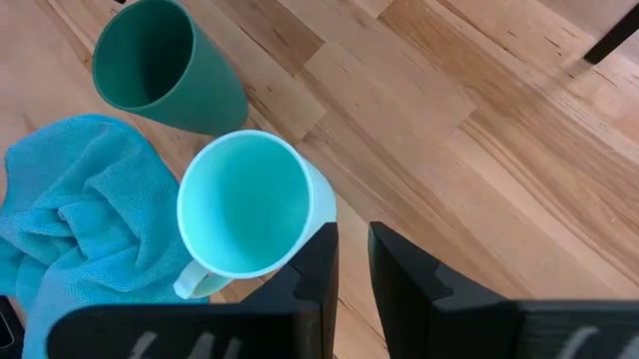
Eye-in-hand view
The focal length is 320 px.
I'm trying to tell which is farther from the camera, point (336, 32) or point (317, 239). point (336, 32)
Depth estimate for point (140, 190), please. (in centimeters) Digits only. 29.3
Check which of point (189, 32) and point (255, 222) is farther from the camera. point (255, 222)
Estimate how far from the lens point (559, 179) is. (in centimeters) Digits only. 23.6
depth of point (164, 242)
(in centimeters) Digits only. 28.5
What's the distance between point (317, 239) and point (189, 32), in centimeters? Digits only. 22.0
